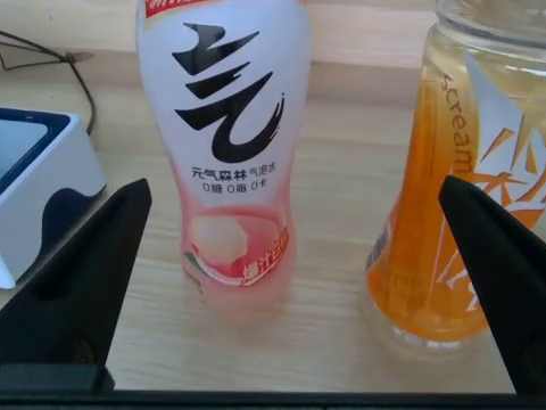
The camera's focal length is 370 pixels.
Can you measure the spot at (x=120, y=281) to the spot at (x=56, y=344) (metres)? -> 0.030
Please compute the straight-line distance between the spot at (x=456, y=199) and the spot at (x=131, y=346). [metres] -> 0.180
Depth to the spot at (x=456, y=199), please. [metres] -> 0.113
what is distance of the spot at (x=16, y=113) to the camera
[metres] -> 0.259
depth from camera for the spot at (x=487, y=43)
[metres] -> 0.112
